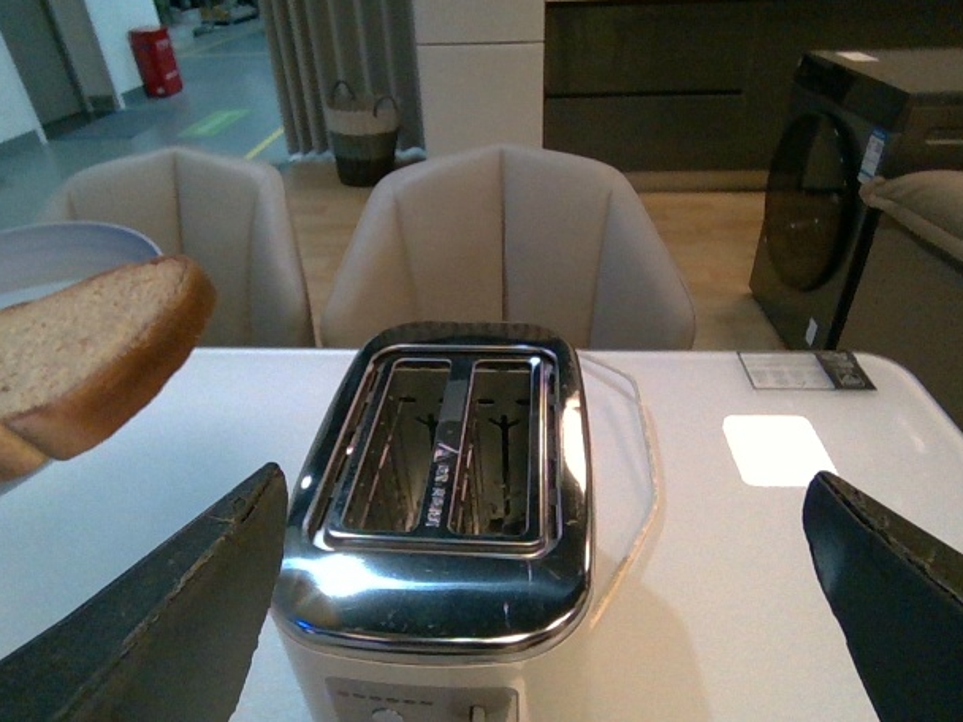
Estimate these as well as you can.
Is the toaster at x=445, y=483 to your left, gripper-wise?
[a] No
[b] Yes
[b] Yes
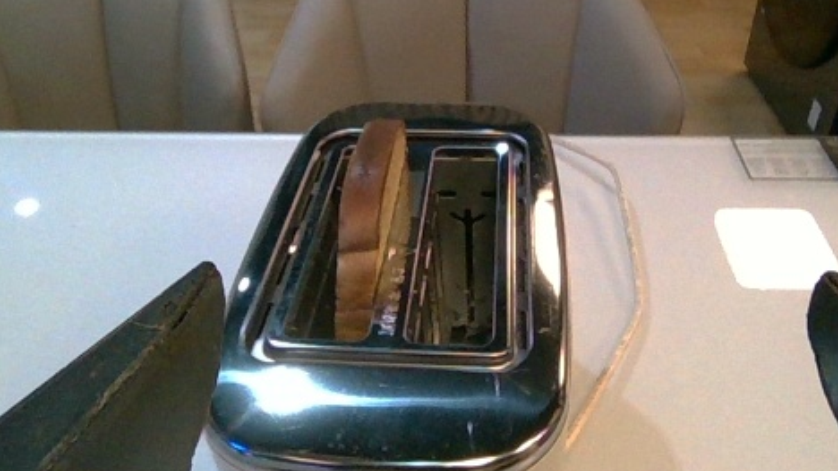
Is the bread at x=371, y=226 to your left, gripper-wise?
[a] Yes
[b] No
[a] Yes
